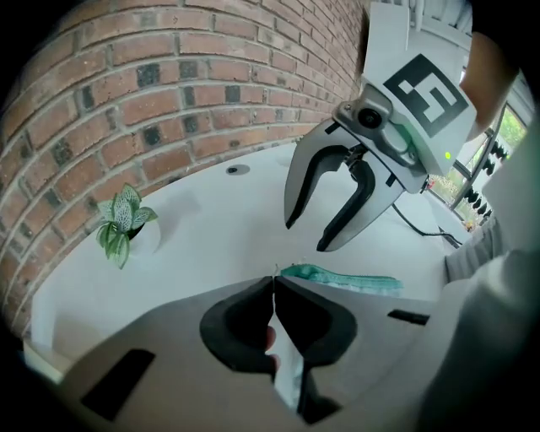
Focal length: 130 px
viewer distance to the zipper at [341, 278]: 4.5 inches
camera range to the surface at [240, 161]: 13.0 inches
the surface at [326, 217] depth from viewpoint: 8.0 inches
Euclidean distance the zipper at [341, 278] to the surface at [240, 161]: 13.4 inches
less depth (the surface at [221, 198] vs the surface at [173, 290]): the surface at [173, 290]
the surface at [295, 260] depth (from camera): 5.9 inches
the surface at [326, 217] to the surface at [173, 290] dist: 9.3 inches
